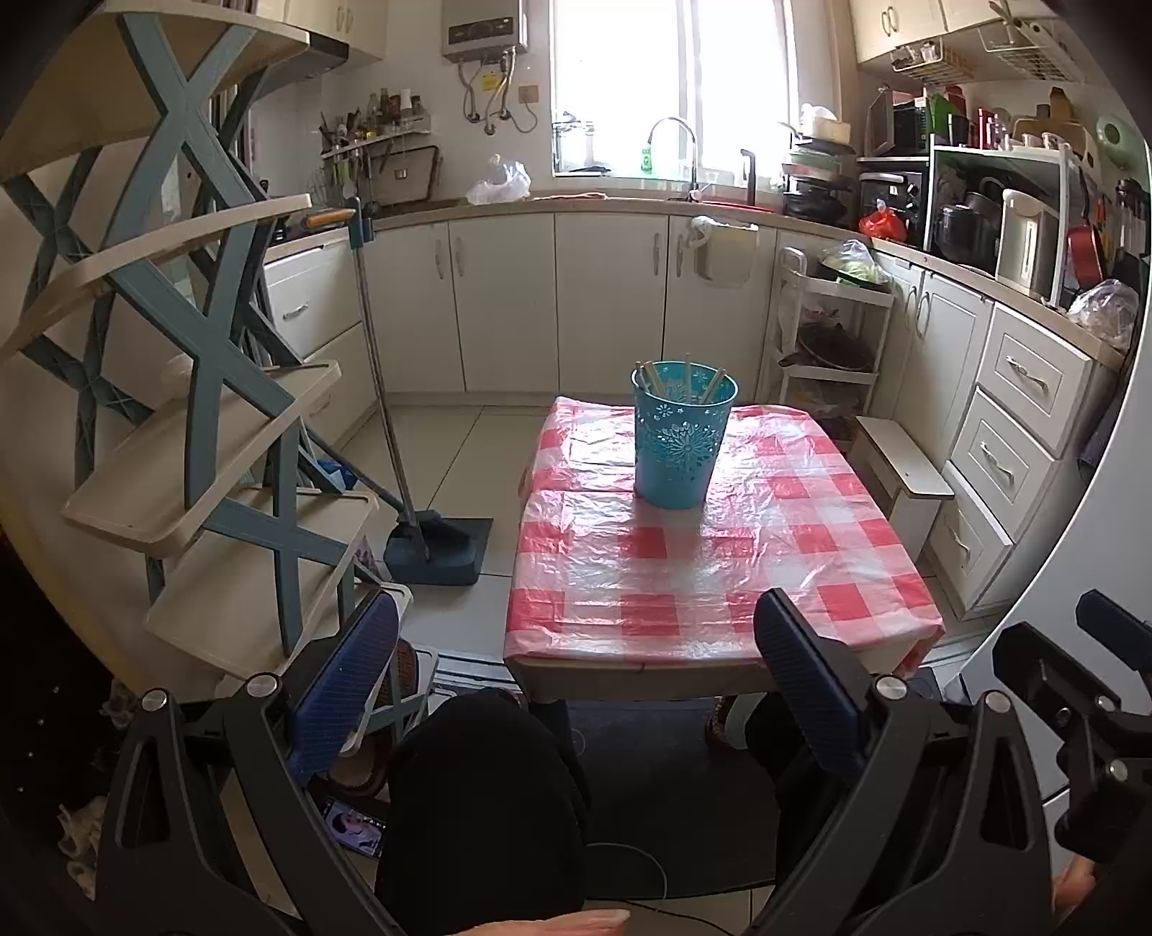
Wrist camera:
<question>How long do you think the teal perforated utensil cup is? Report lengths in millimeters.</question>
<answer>196</answer>
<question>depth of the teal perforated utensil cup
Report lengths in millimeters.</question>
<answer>496</answer>
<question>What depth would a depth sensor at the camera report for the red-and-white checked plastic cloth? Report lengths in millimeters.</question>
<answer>482</answer>
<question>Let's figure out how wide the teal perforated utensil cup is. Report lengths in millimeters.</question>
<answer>109</answer>
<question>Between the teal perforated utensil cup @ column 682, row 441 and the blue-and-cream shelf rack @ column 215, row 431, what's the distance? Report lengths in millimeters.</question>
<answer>452</answer>
